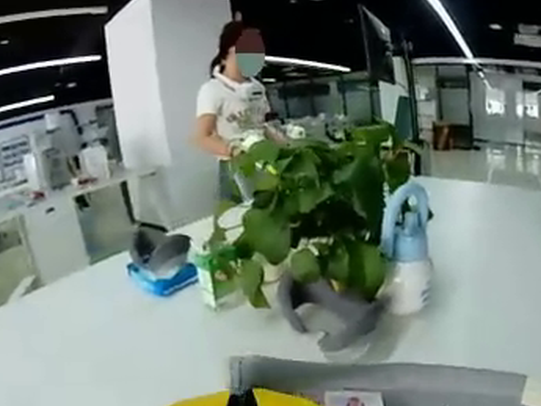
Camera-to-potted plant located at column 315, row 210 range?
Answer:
approximately 0.46 m
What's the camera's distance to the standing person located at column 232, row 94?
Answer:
approximately 1.42 m
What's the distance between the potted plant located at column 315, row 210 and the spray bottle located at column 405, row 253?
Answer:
approximately 0.15 m
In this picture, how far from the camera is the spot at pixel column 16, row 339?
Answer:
approximately 0.48 m
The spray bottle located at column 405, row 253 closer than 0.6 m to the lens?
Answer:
yes
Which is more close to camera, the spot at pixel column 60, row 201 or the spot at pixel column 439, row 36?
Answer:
the spot at pixel column 60, row 201
